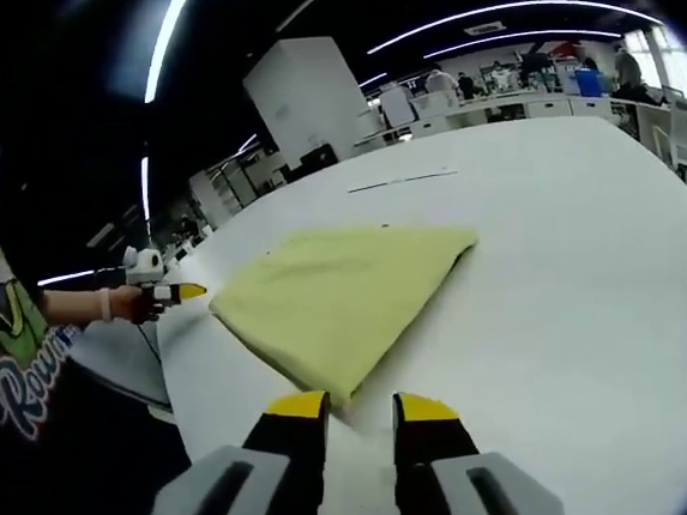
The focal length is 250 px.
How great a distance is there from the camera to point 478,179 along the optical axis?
345 mm

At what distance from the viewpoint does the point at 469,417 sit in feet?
0.322

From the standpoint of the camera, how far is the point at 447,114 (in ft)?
6.027

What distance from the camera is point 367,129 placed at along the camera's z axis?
7.980ft

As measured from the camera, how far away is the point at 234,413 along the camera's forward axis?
0.170 meters

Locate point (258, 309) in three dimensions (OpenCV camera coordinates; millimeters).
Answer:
(-107, 64, 298)

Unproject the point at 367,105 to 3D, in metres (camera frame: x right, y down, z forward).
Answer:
(0.298, -2.090, 3.011)

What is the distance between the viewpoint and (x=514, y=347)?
116mm

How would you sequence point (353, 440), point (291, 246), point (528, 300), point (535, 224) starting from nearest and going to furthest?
1. point (353, 440)
2. point (528, 300)
3. point (535, 224)
4. point (291, 246)

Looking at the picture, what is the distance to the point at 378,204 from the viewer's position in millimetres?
442

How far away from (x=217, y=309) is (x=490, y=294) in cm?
37.7

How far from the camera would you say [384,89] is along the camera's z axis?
2.111 metres

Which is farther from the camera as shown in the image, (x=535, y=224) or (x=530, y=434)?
(x=535, y=224)

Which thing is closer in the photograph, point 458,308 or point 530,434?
point 530,434

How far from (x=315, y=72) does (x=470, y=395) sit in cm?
342.9

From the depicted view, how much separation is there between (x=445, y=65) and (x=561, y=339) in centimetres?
648.3

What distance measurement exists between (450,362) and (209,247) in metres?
1.241

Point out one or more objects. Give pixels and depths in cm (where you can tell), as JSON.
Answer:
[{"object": "folded yellow garment", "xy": [336, 290], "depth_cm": 25.4}, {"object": "broad white table", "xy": [582, 280]}]
